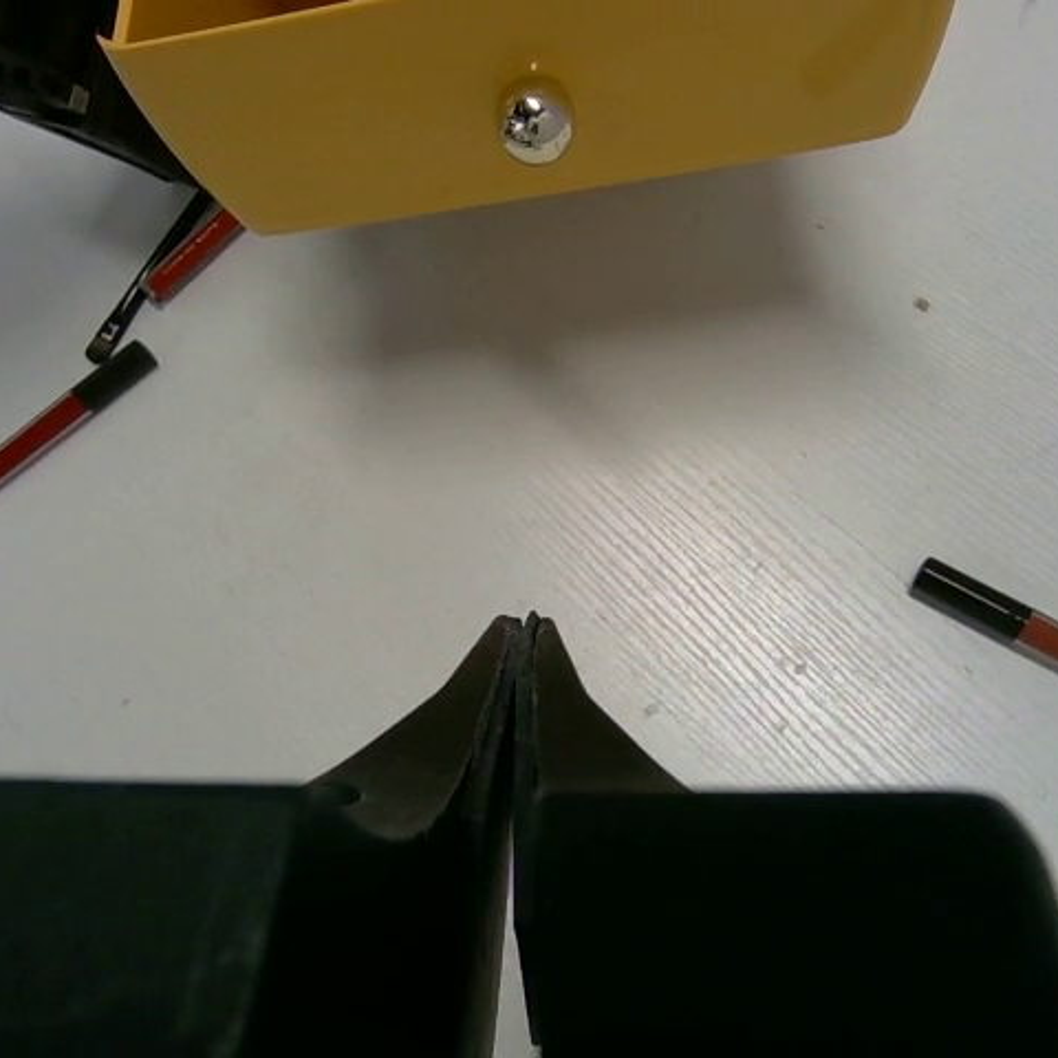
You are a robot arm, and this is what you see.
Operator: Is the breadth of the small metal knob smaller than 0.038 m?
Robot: Yes.
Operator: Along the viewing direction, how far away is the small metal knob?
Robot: 0.235 m.
